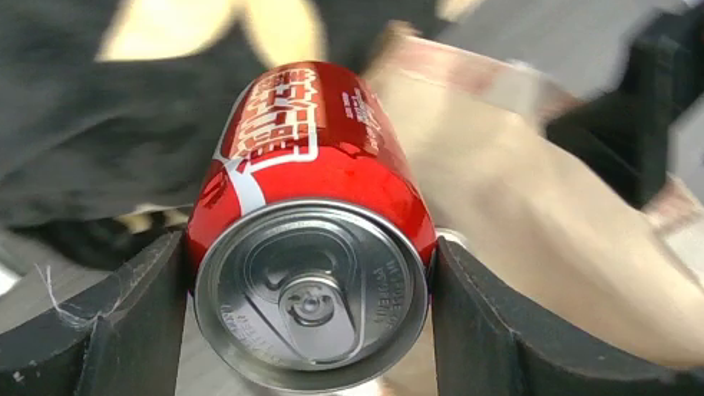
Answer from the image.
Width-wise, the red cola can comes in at 5.5cm.
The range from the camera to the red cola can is 11.8cm.
